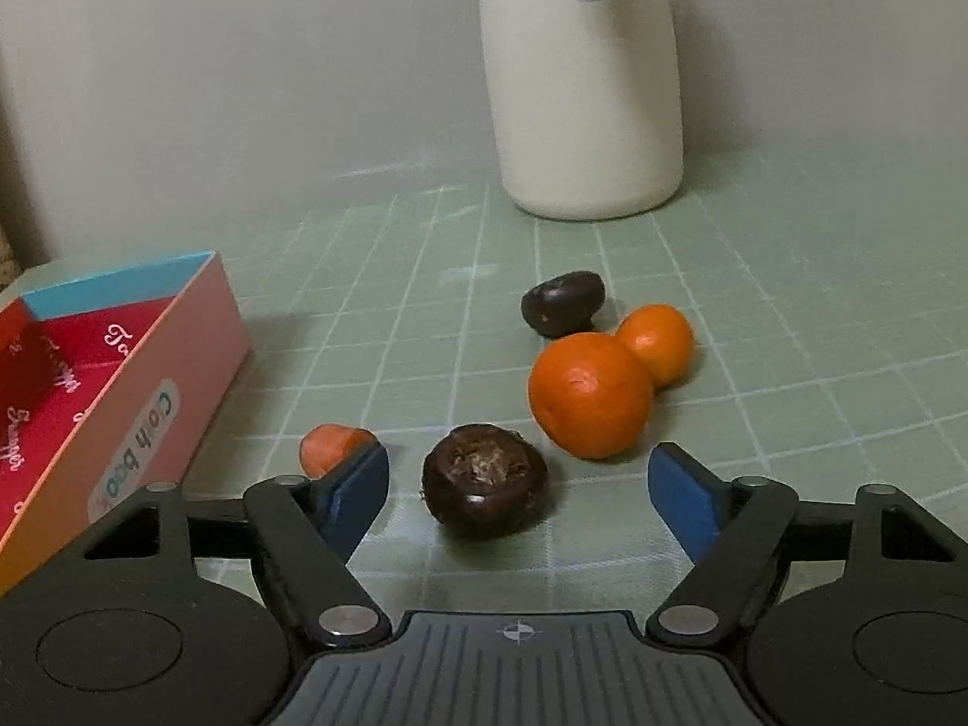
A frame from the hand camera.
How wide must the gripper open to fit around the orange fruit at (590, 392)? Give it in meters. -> To fit around the orange fruit at (590, 392), the fingers should spread 0.041 meters.
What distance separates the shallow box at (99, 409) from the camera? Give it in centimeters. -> The range from the camera to the shallow box at (99, 409) is 15.6 centimeters.
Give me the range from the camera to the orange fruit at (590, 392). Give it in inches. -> The estimated depth of the orange fruit at (590, 392) from the camera is 6.8 inches.
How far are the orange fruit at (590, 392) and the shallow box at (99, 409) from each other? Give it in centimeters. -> Going straight from the orange fruit at (590, 392) to the shallow box at (99, 409) covers 16.3 centimeters.
